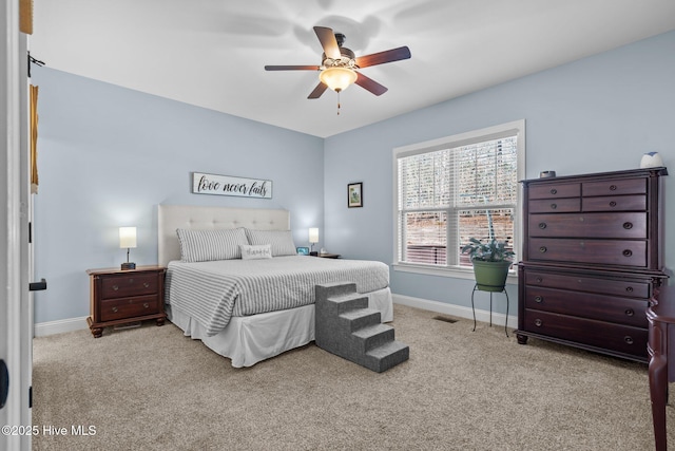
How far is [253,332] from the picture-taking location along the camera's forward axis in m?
2.75

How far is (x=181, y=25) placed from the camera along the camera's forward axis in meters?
2.73

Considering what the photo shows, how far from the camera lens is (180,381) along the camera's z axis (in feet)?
8.14

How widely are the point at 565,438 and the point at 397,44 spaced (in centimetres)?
311

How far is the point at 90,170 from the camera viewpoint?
3746 millimetres

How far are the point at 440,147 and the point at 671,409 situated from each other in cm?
328

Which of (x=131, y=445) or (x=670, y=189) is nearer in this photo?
(x=131, y=445)

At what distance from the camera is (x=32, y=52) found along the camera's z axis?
10.5ft

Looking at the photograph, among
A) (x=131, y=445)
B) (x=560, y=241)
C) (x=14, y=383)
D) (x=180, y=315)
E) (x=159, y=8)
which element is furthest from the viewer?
(x=180, y=315)

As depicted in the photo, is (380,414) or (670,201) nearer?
(380,414)

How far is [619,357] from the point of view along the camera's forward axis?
2.69 m

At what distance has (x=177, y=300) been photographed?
3.60 metres

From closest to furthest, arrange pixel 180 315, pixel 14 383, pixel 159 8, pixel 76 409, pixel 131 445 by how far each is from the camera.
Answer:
pixel 14 383
pixel 131 445
pixel 76 409
pixel 159 8
pixel 180 315

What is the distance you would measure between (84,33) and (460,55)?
3330mm

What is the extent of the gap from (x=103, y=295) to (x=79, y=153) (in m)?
1.57

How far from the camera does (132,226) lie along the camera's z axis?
4.05 meters

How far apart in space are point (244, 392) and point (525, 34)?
3.61 m

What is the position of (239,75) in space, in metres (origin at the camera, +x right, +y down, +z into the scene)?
(-1.05, -1.61, 3.61)

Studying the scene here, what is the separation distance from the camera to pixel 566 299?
116 inches

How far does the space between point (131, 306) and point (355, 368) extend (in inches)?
101

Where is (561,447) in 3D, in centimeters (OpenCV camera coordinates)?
(117, 115, 175)

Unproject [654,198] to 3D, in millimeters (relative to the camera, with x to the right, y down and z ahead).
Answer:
(2434, -211, 2578)

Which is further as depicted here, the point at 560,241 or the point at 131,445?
the point at 560,241
